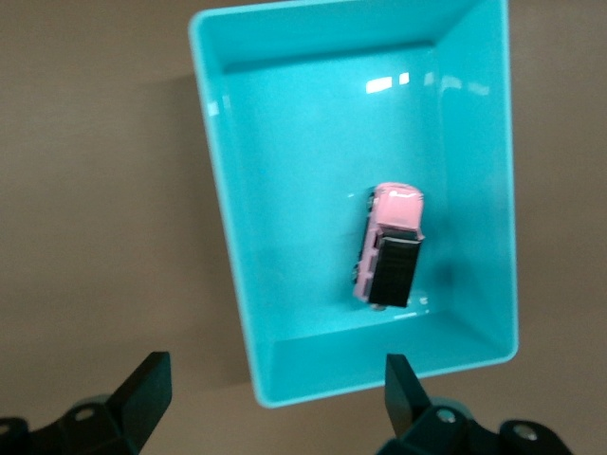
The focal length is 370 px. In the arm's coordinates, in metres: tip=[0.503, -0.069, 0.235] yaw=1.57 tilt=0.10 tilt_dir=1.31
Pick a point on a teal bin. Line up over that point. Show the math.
Teal bin: pixel (332, 100)
Where the gripper would land: (274, 262)
Error right in the image ≈ 0.057 m
Error up in the image ≈ 0.152 m
Image right, in the arm's axes = (cos(yaw), sin(yaw)) = (cos(1.57), sin(1.57)) = (0.001, 1.000)
Image up, in the arm's axes = (-sin(yaw), cos(yaw)) = (-1.000, 0.001)
Move = error right × image right + error up × image up = 0.057 × (0.001, 1.000) + 0.152 × (-1.000, 0.001) = (-0.152, 0.057) m
Goal = tip + move = (0.503, -0.069) + (-0.152, 0.057) = (0.351, -0.012) m
Length of the move = √((-0.152)² + 0.057²) = 0.162 m
Lined up to begin with (within 0.02 m)? 0.162 ≥ 0.02, so no
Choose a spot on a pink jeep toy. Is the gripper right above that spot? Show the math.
Pink jeep toy: pixel (382, 275)
Where the gripper would land: (274, 262)
Error right in the image ≈ 0.099 m
Error up in the image ≈ -0.008 m
Image right, in the arm's axes = (cos(yaw), sin(yaw)) = (cos(1.57), sin(1.57)) = (0.001, 1.000)
Image up, in the arm's axes = (-sin(yaw), cos(yaw)) = (-1.000, 0.001)
Move = error right × image right + error up × image up = 0.099 × (0.001, 1.000) + (-0.008) × (-1.000, 0.001) = (0.008, 0.099) m
Goal = tip + move = (0.503, -0.069) + (0.008, 0.099) = (0.511, 0.030) m
Length of the move = √(0.008² + 0.099²) = 0.099 m
Lined up (within 0.02 m)? 0.099 ≥ 0.02, so no
